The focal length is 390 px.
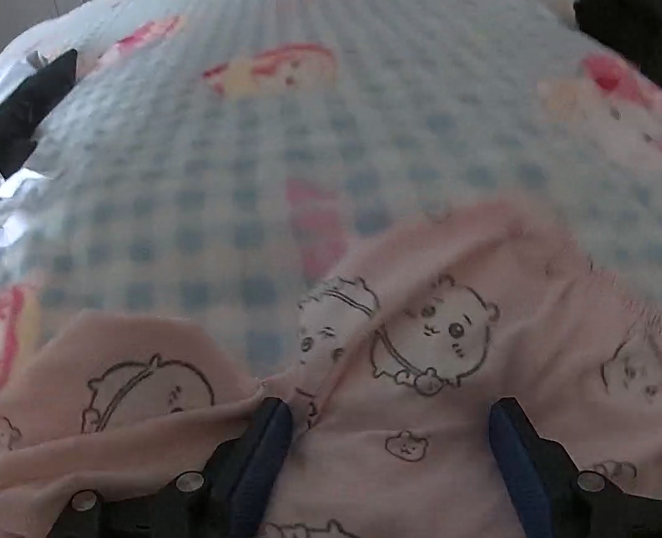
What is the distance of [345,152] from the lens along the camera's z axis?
0.206 m

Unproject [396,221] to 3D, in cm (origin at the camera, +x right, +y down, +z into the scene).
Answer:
(2.9, -2.2, 17.1)

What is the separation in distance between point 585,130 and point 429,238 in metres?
0.186

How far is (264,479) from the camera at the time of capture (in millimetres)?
84

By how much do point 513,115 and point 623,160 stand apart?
0.266 feet

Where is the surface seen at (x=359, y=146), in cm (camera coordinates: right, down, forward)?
(1.4, -6.8, 20.8)

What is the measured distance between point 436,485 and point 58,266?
8.50 inches

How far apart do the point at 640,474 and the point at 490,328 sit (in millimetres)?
72

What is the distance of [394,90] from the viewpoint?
250 millimetres

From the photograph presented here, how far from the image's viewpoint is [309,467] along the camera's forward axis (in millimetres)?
93

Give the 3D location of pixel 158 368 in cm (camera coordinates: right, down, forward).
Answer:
(-5.6, 3.0, 11.3)

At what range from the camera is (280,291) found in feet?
0.511

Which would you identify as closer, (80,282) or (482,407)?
(482,407)

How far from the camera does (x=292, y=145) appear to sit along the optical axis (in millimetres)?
216

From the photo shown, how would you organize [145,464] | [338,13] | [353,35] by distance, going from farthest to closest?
[338,13] > [353,35] > [145,464]

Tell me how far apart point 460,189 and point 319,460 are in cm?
14.2

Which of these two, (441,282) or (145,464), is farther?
(441,282)

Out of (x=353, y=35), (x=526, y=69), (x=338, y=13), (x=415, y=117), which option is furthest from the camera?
(x=338, y=13)

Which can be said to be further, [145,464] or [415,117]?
[415,117]

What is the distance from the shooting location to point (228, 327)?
0.148m

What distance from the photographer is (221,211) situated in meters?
0.188

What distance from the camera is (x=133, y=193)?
0.209 metres

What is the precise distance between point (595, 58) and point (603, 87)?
82 millimetres
